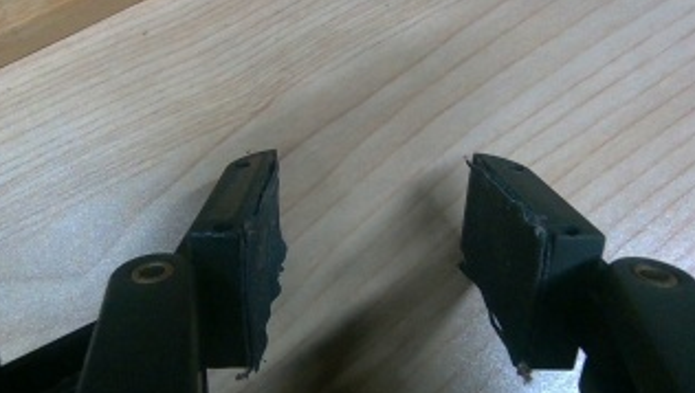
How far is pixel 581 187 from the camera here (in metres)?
0.12

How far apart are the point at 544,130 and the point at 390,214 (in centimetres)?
4.5

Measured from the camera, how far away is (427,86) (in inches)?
4.89

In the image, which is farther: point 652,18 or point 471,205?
point 652,18

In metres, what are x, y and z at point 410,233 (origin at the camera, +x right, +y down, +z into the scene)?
(0.014, 0.009, 0.112)

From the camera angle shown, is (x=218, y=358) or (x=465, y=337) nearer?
(x=218, y=358)

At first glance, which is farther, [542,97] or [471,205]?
[542,97]

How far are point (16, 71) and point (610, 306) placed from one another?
0.467ft

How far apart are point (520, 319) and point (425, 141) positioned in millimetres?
54

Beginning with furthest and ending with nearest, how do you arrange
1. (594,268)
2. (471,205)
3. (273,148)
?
(273,148) > (471,205) > (594,268)

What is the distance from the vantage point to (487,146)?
0.392 ft

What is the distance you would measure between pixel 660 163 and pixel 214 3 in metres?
0.12

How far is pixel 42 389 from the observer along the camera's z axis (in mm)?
63

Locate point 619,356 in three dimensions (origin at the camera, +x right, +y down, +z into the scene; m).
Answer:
(0.035, 0.021, 0.064)

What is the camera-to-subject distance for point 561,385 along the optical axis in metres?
0.10

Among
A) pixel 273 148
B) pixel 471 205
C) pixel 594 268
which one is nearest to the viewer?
pixel 594 268

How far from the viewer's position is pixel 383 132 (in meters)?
0.12

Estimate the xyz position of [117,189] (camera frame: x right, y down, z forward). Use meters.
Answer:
(-0.055, -0.002, 0.112)

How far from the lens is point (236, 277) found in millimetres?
71

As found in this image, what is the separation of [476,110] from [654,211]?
48 mm

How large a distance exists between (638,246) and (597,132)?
3.0cm

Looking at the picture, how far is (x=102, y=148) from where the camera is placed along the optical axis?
0.12m

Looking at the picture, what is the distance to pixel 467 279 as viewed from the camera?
10.8cm
